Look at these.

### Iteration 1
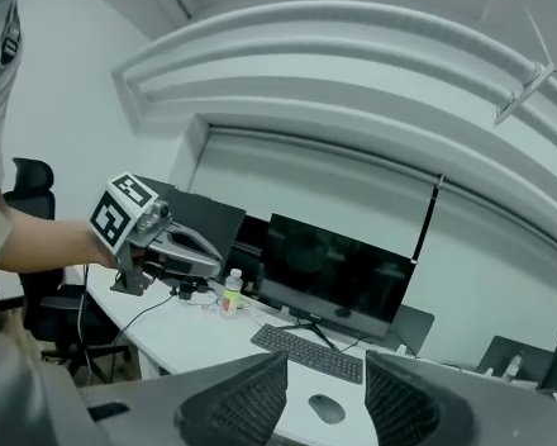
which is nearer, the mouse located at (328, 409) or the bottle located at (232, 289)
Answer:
mouse
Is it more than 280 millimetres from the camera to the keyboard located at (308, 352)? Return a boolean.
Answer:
True
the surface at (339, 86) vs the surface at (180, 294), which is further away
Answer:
surface at (339, 86)

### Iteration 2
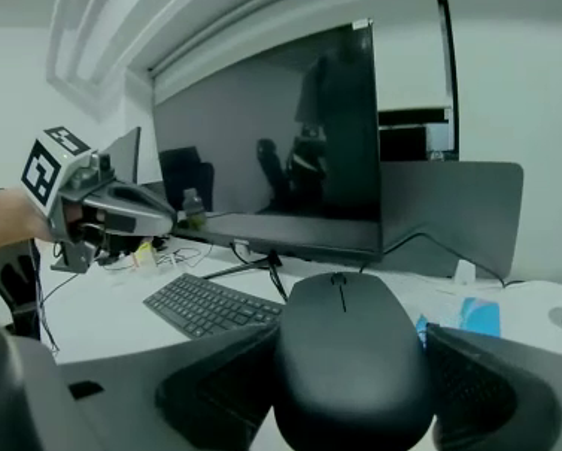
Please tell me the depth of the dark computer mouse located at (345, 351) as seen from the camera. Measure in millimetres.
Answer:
70

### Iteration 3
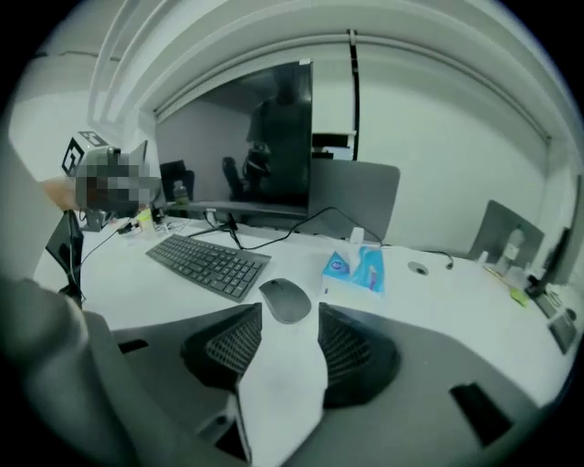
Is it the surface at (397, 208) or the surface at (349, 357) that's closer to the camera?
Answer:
surface at (349, 357)
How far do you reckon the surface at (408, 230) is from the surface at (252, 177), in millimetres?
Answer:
749
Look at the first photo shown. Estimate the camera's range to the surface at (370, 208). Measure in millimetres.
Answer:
1053
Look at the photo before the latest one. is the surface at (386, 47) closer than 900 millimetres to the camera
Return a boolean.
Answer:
True
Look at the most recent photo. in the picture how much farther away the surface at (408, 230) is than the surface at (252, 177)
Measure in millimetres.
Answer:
263
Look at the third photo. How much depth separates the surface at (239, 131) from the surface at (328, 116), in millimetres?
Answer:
241
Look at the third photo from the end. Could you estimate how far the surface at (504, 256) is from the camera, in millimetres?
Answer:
662
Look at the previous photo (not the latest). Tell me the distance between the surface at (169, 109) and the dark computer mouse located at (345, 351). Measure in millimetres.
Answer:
657
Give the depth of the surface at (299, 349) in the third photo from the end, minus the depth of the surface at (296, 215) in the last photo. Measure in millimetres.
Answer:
269
